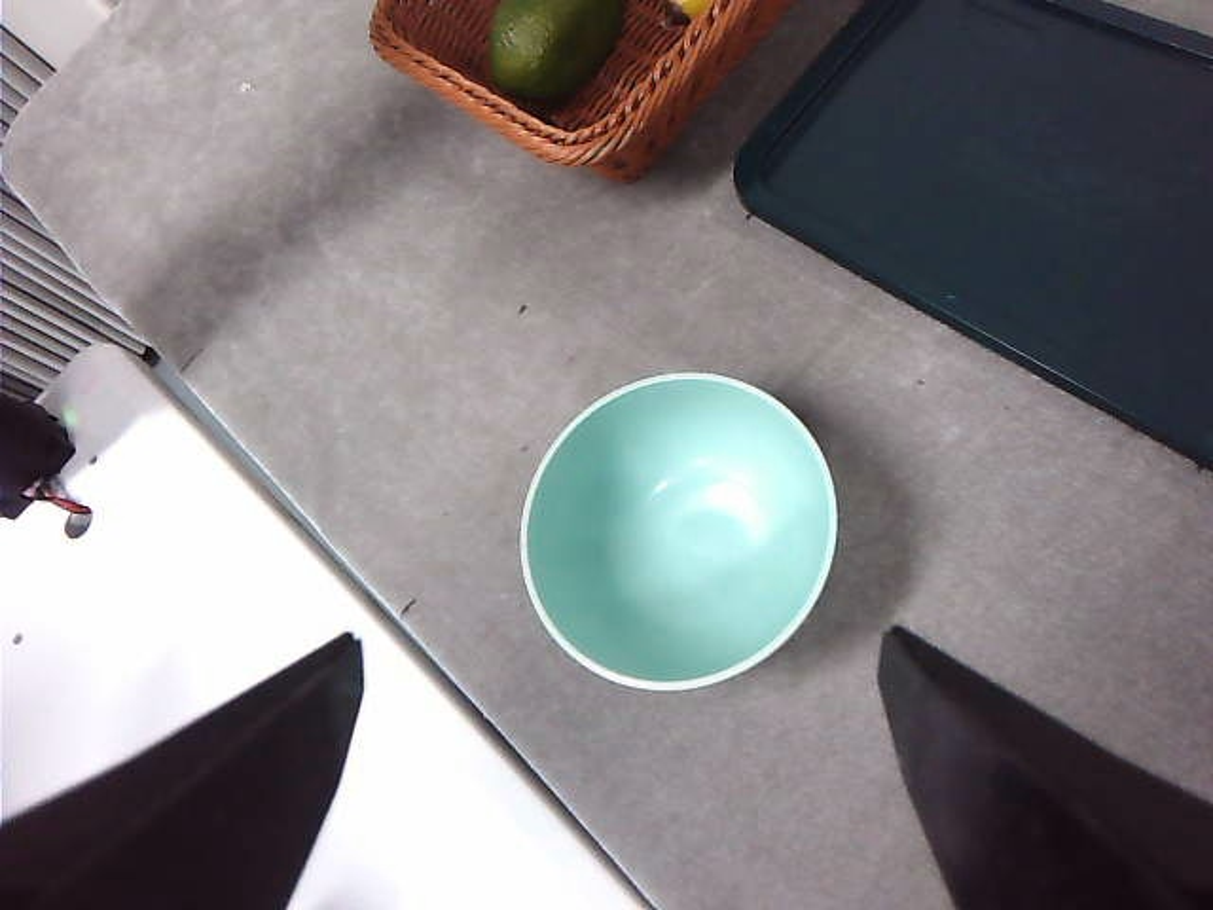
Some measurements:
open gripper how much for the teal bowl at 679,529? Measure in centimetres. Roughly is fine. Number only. 12
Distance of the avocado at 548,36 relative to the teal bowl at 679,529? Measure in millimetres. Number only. 249
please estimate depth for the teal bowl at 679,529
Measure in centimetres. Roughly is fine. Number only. 36
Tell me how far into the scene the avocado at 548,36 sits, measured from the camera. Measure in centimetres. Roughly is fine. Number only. 42
